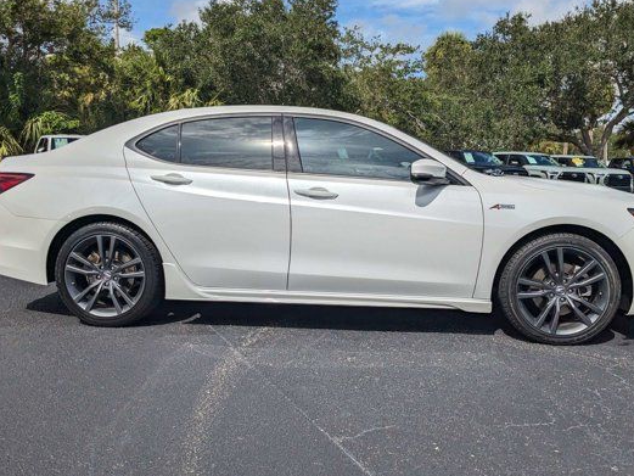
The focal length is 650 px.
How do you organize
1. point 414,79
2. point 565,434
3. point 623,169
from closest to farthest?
point 565,434 < point 623,169 < point 414,79

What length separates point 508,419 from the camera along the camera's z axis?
330 centimetres

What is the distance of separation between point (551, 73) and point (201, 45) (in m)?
19.2

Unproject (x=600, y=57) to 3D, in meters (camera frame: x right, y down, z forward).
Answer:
(14.28, -9.07, 32.42)

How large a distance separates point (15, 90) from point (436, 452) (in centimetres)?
1801

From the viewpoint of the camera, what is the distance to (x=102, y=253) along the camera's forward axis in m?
4.75

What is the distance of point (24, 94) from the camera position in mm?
18136

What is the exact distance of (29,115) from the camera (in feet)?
59.8

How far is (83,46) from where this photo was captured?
2005 cm

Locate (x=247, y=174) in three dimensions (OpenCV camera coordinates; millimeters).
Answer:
(-492, -449, 4618)

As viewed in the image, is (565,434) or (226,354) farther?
(226,354)

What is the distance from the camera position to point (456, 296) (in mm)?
4495

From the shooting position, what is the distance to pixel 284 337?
465 centimetres

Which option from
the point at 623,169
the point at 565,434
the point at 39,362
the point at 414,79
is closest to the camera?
the point at 565,434

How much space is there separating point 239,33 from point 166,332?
18.4m

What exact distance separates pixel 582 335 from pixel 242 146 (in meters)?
2.74

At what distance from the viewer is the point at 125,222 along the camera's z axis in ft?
15.6

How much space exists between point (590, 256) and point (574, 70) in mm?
31198

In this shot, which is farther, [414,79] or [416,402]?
[414,79]

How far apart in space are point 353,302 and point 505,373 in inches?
44.8

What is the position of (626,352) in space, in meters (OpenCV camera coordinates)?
(2.12, 0.78, 4.40)

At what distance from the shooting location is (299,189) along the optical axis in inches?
178

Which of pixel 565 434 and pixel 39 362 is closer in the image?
pixel 565 434
